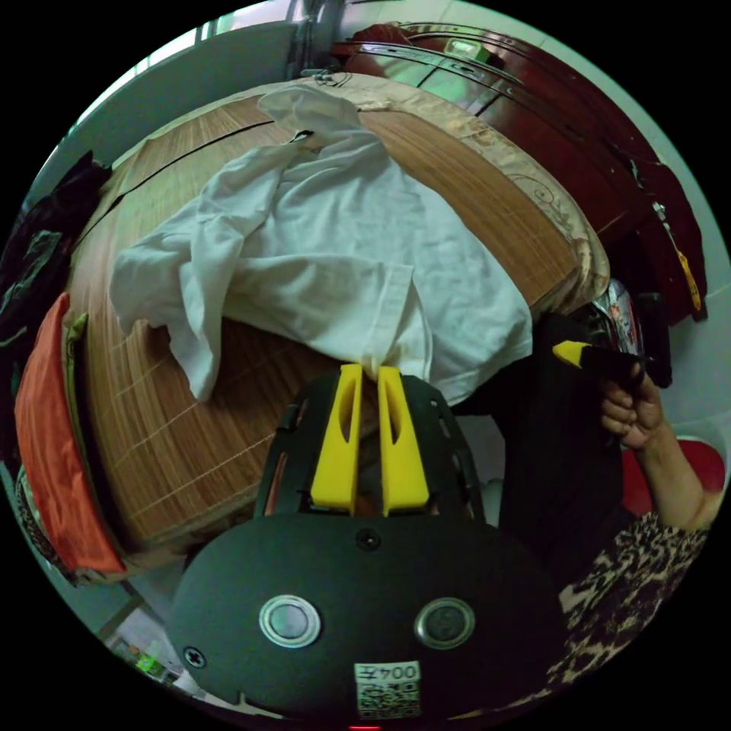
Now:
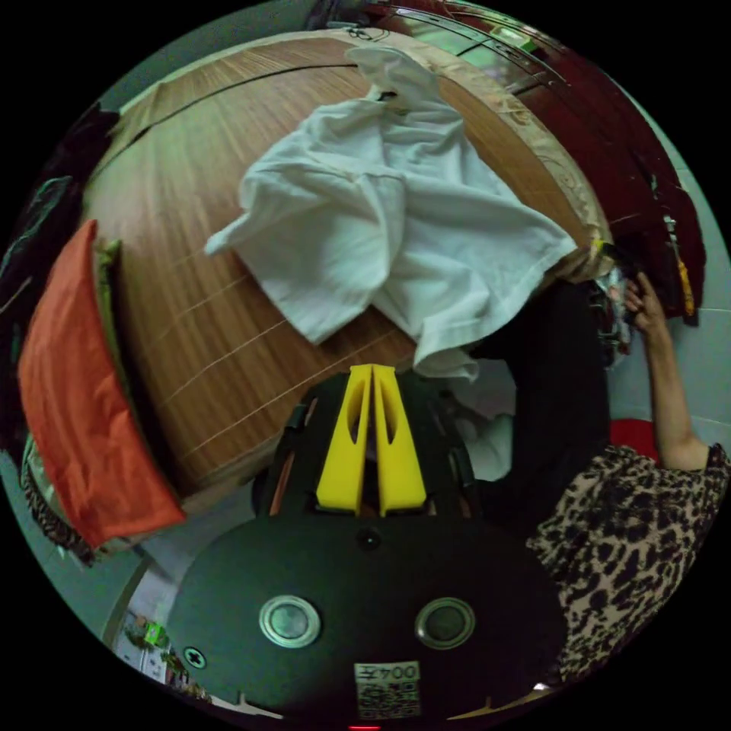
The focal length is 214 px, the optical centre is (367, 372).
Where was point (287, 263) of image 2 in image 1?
[186, 352]
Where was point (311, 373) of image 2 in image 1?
[207, 468]
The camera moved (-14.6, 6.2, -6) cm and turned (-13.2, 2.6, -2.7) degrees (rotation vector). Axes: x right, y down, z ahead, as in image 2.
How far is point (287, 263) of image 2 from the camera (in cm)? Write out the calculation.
In image 1: (186, 352)
Lens distortion: too large to triangulate
Depth ≈ 26.8 cm
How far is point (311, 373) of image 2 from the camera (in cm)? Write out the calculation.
In image 1: (207, 468)
Lens distortion: too large to triangulate
Depth ≈ 29.0 cm
